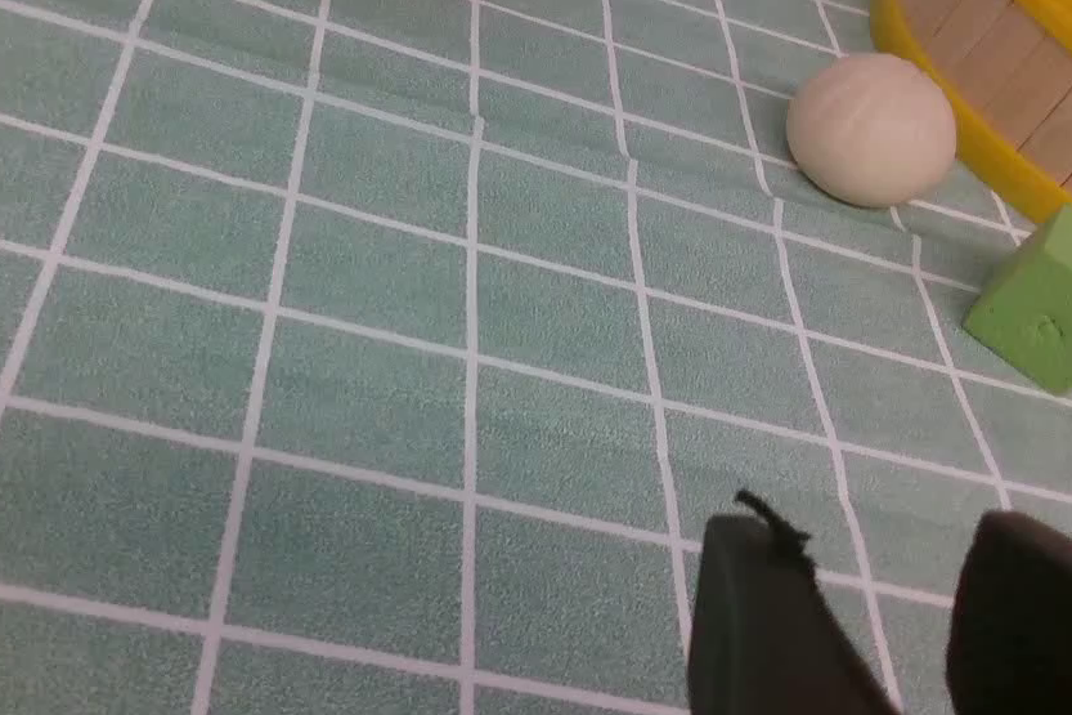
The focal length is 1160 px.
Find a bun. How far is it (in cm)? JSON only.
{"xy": [870, 128], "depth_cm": 34.7}
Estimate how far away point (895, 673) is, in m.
0.247
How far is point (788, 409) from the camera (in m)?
0.290
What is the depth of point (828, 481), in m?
0.277
